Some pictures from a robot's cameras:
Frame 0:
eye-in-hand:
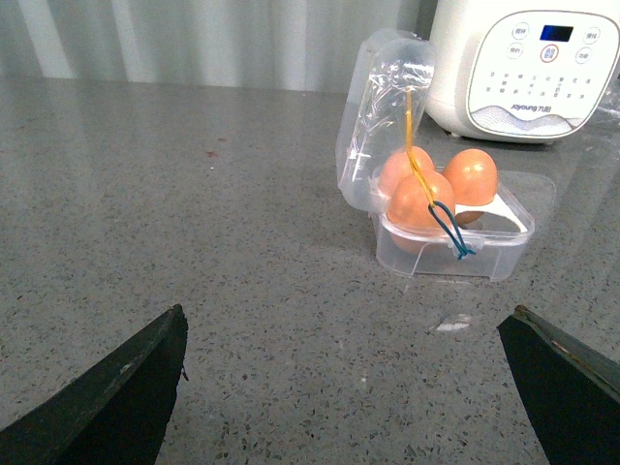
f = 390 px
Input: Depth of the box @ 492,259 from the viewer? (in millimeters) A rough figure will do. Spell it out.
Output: Two hundred forty-six millimetres
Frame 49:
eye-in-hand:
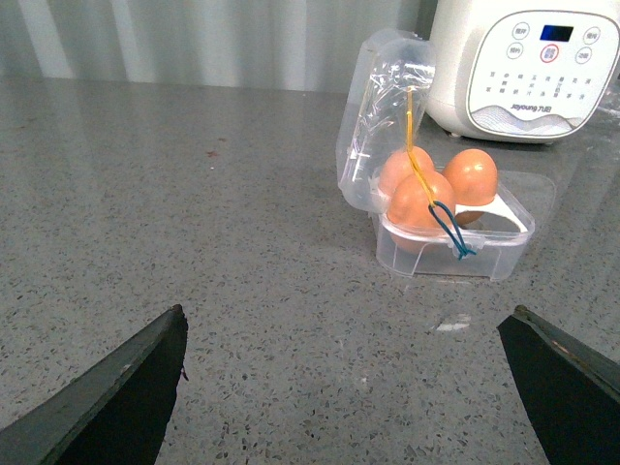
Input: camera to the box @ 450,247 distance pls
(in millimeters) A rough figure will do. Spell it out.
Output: Two hundred thirty-six millimetres
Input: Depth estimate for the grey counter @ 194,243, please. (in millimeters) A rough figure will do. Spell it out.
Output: Two hundred seventy-nine millimetres
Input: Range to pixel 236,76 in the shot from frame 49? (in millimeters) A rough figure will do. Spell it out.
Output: Seven hundred twenty millimetres
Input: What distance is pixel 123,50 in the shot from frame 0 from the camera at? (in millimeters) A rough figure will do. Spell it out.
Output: Seven hundred four millimetres
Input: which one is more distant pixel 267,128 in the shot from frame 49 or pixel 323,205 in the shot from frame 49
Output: Pixel 267,128 in the shot from frame 49
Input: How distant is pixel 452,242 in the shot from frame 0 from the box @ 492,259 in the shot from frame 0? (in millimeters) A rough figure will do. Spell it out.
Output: Thirty-five millimetres
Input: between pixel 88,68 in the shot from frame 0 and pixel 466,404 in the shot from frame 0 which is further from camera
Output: Pixel 88,68 in the shot from frame 0
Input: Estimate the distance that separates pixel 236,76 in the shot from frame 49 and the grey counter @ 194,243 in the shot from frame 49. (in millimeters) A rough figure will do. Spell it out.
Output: Five hundred thirty-nine millimetres
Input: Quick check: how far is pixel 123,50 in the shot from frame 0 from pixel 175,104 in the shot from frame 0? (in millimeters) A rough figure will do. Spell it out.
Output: One hundred ninety-nine millimetres
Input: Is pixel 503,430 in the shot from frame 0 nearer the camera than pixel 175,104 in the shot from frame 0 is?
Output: Yes
